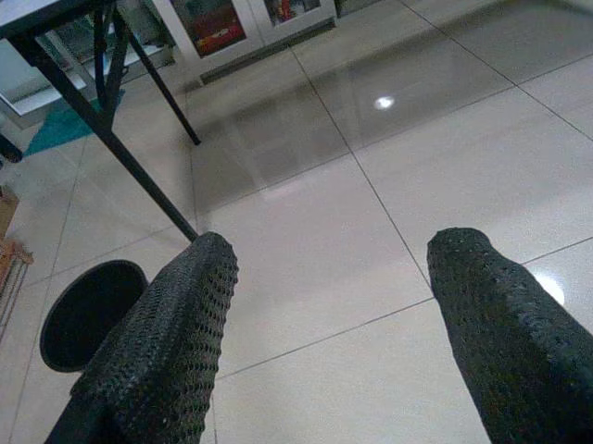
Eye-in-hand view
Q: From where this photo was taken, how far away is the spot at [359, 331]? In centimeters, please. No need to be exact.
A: About 85 cm.
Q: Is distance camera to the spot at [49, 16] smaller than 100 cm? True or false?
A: True.
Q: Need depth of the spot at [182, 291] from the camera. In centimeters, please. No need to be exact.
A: About 7 cm.
